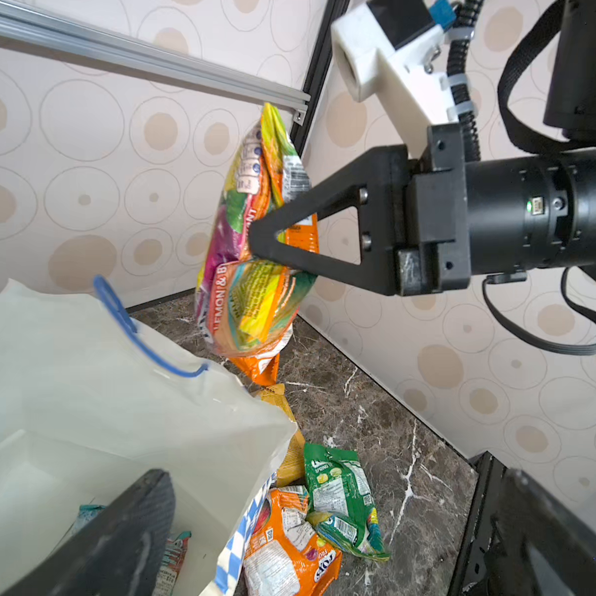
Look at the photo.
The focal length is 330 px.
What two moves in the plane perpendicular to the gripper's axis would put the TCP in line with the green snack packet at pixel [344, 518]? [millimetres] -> Right: 13 millimetres, down: 387 millimetres.
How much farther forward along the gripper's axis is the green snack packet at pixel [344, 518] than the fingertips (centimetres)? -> Around 22.7 centimetres.
